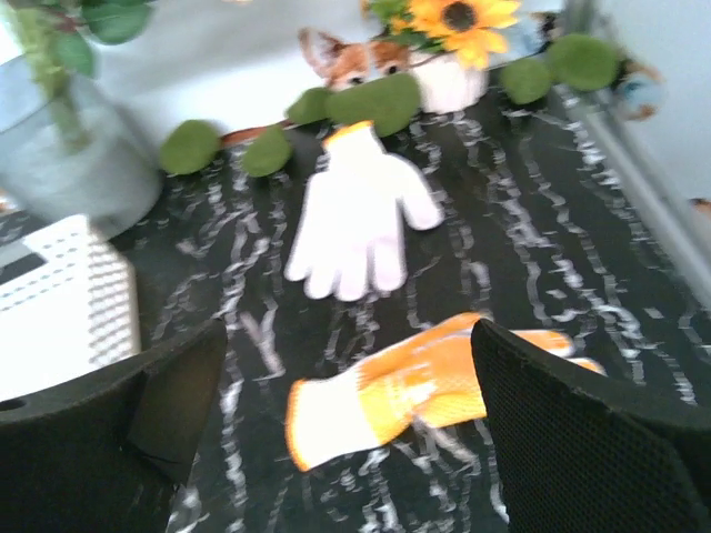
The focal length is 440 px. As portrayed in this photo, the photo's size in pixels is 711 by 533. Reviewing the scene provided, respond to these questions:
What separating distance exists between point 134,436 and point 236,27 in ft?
1.703

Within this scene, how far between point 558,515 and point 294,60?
1.813 feet

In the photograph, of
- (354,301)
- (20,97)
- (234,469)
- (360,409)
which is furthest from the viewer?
(20,97)

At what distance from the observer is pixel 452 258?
0.399 m

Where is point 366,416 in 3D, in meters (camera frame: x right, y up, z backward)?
(0.007, -0.103, -0.307)

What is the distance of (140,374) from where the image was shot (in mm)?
91

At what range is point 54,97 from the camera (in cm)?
41.2

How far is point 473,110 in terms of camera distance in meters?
0.501

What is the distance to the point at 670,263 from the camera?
0.348 metres

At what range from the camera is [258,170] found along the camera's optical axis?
1.690 ft

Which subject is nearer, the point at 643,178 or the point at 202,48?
the point at 643,178

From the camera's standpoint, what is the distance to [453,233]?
1.357 ft

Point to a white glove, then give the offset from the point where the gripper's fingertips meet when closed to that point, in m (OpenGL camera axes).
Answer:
[356, 217], offset (0.002, 0.075, -0.296)

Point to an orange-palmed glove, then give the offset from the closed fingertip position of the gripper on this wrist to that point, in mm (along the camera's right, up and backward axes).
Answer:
[411,394], offset (40, -65, -148)

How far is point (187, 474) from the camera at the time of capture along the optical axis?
114 millimetres

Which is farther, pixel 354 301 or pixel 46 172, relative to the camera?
pixel 46 172

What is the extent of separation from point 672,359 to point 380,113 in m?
0.364

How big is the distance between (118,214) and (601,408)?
55.0cm

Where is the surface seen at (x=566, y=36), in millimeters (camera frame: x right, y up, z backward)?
(241, 270, -495)
